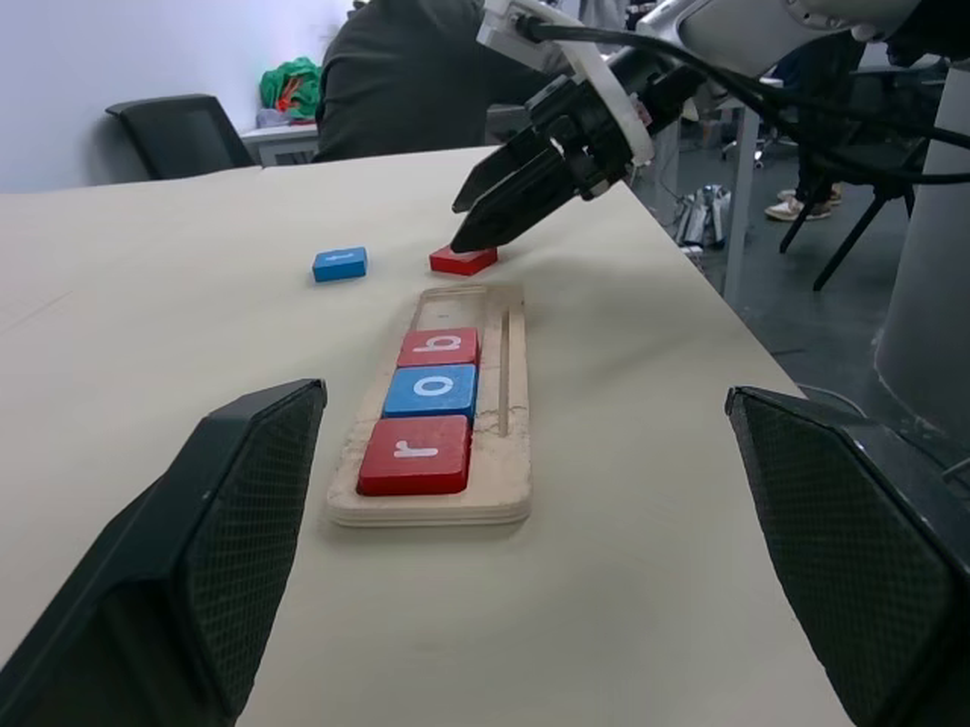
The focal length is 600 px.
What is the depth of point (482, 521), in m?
0.16
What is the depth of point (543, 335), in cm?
26.4
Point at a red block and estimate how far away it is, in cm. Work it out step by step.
Pixel: (416, 455)
Edges: (364, 457), (469, 454)
Span in the image = sqrt((469 - 364)**2 + (457 - 454)**2) = 105 px
Physical span ~ 3.1 cm
Depth = focal length * physical span / span in the image = 600 * 3.1 / 105 = 17.7 cm
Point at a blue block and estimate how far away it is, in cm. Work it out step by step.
Pixel: (422, 390)
Edges: (390, 390), (475, 393)
Span in the image = sqrt((475 - 390)**2 + (393 - 390)**2) = 85 px
Physical span ~ 3.1 cm
Depth = focal length * physical span / span in the image = 600 * 3.1 / 85 = 21.9 cm
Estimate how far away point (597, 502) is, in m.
0.17
